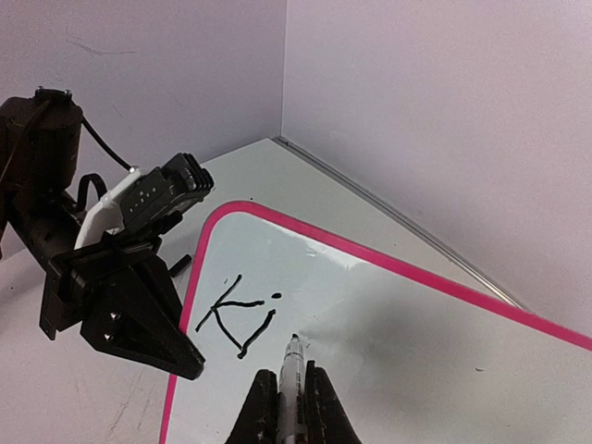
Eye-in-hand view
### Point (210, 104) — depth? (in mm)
589 mm

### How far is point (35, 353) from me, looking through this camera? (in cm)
30.7 cm

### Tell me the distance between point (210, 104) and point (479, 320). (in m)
0.594 m

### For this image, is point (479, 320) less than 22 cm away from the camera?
yes

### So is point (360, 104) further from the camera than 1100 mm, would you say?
no

